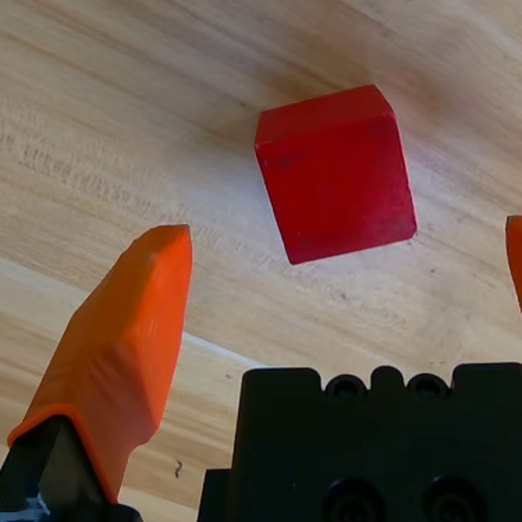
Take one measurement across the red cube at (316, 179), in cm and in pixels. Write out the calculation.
Physical span: about 3.9 cm
Edges: (267, 192), (402, 158)
Span in the image = sqrt((402 - 267)^2 + (192 - 158)^2) = 139 px
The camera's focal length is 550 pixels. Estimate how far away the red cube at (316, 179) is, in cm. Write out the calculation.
Depth = focal length * physical span / span in the image = 550 * 3.9 / 139 = 15.4 cm
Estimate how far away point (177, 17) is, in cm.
17.5
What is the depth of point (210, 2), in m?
0.174
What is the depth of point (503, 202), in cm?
20.5
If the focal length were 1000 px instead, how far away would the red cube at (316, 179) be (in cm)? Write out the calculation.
Depth = focal length * physical span / span in the image = 1000 * 3.9 / 139 = 28.1 cm
